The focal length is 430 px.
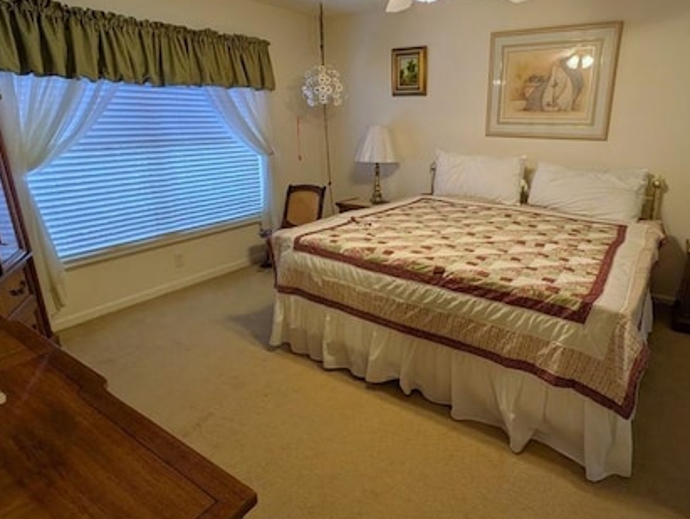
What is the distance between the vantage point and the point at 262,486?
1740mm

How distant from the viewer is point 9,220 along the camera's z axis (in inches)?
88.8

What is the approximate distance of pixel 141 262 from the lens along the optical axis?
3.45 meters

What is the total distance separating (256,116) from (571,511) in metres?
3.51

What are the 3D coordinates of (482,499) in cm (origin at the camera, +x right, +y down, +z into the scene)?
(52, 88, 156)

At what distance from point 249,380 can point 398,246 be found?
107cm

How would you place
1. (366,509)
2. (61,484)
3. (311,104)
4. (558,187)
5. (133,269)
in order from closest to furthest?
(61,484), (366,509), (558,187), (133,269), (311,104)

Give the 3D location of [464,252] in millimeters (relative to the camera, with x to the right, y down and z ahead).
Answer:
(602, -38, 2039)

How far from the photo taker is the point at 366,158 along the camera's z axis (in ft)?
12.4

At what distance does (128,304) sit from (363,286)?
208cm

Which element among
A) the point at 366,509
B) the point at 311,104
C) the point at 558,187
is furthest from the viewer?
the point at 311,104

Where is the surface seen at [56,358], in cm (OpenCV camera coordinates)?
(-67, 23, 114)

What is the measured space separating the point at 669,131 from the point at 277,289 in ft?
9.06

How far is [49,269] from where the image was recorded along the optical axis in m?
2.91

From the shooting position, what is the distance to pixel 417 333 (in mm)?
1989

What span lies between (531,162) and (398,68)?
1493mm

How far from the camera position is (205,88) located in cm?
341

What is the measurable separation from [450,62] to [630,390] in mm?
2932

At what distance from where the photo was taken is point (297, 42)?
3.97 m

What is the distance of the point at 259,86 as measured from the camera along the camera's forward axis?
3.65 m

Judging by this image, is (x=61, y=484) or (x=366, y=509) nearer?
(x=61, y=484)

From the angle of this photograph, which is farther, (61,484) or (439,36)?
(439,36)

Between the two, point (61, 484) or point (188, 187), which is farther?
point (188, 187)
